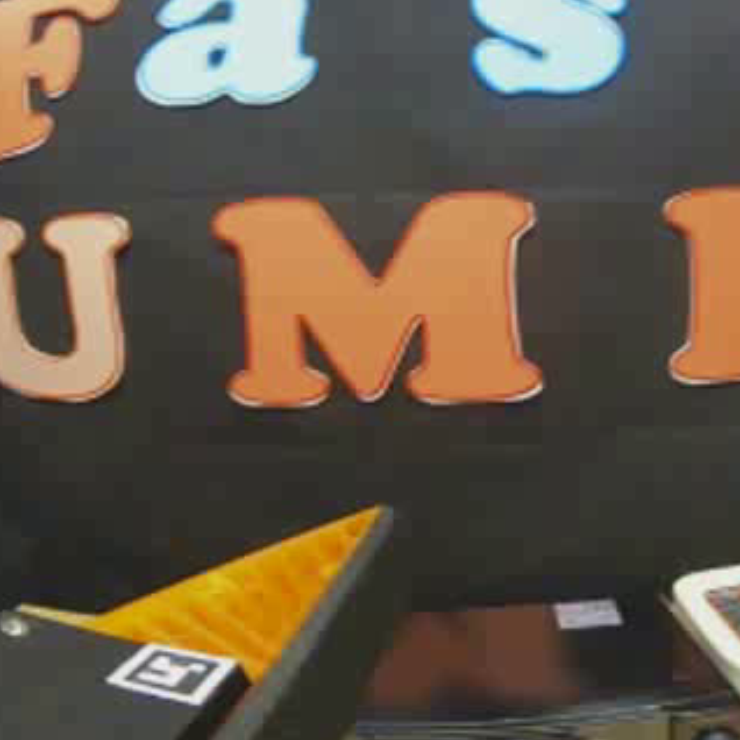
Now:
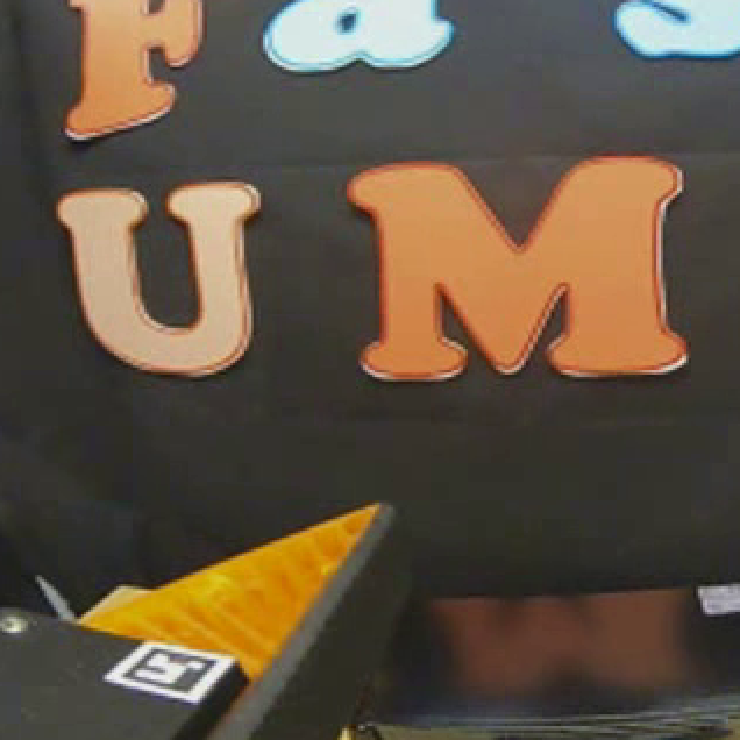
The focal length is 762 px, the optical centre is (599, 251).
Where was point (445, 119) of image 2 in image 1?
[307, 154]
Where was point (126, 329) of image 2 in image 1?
[7, 355]
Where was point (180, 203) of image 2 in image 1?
[55, 233]
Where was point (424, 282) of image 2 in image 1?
[286, 313]
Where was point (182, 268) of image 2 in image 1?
[58, 297]
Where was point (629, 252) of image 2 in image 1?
[483, 284]
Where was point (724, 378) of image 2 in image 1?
[578, 405]
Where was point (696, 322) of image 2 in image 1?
[550, 351]
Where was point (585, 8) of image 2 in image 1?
[445, 44]
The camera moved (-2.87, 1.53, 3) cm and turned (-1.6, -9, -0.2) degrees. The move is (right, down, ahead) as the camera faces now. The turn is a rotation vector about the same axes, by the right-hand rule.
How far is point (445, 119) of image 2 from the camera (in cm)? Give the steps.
Same point in image 1: (307, 154)
Lens distortion: too large to triangulate
Depth: about 80.6 cm
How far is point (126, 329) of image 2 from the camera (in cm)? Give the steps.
Same point in image 1: (7, 355)
Lens distortion: too large to triangulate
Depth: about 78.9 cm
